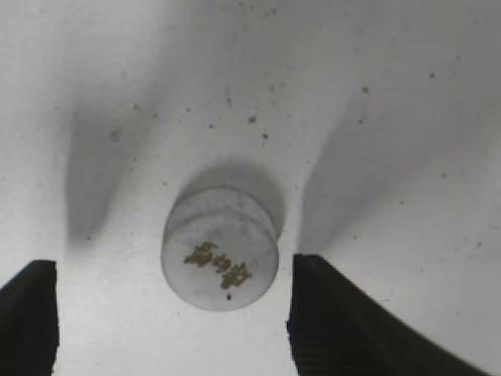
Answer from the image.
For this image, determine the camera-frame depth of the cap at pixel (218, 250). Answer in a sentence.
From the lens, the cap at pixel (218, 250) is about 11.2 centimeters away.
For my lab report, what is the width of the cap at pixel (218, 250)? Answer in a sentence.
The width of the cap at pixel (218, 250) is 2.6 centimeters.
